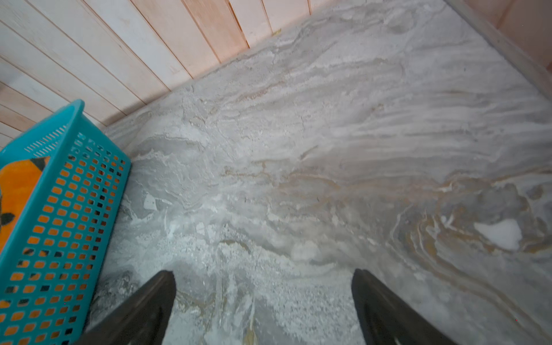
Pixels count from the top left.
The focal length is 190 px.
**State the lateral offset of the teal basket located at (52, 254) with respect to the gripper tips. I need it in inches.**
10.0 inches left

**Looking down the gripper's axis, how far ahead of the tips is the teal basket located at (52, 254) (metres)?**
0.096 metres

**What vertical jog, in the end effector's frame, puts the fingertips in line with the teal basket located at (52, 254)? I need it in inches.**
3.7 inches down

